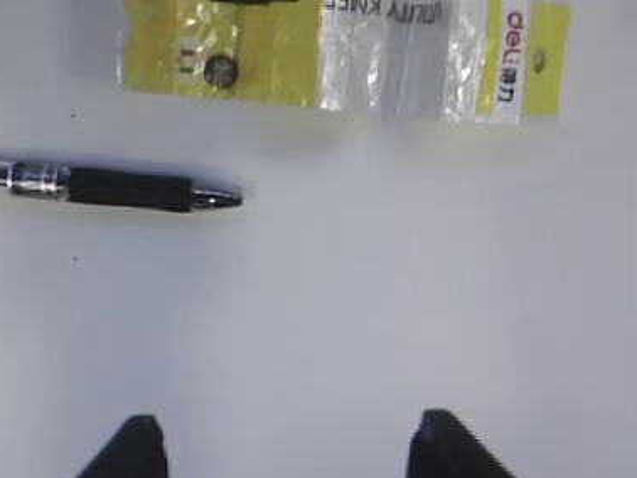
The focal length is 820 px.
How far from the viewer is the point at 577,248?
270 millimetres

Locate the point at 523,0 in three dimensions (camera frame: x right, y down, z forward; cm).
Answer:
(5.8, -6.8, 24.2)

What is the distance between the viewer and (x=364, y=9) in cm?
24.9

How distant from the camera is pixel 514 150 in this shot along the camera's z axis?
26.4cm

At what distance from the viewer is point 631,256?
0.270 meters

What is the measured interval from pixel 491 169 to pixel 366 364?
0.248 ft

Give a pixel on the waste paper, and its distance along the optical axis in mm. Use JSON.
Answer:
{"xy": [337, 34], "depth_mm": 245}

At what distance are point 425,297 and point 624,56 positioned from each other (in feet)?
0.314

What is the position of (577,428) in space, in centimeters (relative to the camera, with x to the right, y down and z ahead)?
(8.7, 6.4, 28.0)

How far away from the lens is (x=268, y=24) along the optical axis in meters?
0.247

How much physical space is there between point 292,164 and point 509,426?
115 millimetres

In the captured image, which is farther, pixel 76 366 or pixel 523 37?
pixel 76 366

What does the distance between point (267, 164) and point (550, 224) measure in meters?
0.093

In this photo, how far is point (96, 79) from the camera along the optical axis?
260 millimetres

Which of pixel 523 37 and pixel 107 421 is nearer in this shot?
pixel 523 37

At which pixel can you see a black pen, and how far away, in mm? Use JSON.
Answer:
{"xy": [19, 175], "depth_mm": 257}

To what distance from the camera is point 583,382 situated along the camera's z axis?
0.910 ft

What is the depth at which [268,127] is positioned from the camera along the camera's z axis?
0.263 metres
